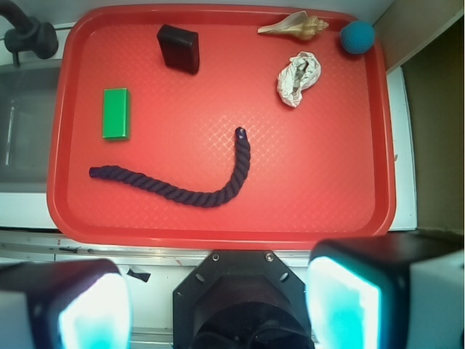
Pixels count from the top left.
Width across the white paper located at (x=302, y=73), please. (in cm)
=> 3.7 cm
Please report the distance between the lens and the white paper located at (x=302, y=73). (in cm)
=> 28.6 cm
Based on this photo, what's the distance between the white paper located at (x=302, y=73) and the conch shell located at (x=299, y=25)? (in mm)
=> 65 mm
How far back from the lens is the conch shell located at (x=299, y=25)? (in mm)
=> 291 mm
